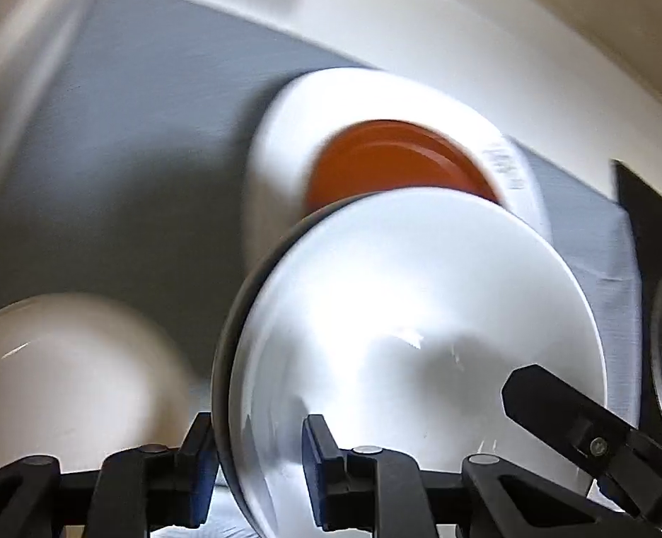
point x=320, y=478 camera range (centimetres) = 10.6
d(point x=20, y=30, point x=193, y=256) (centimetres) = 16.6
distance point x=348, y=300 to the grey mat located at x=141, y=112 (centimetres) = 20.5
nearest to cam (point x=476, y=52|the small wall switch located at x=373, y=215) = can't see any small wall switch
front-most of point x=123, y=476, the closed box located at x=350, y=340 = not in this picture
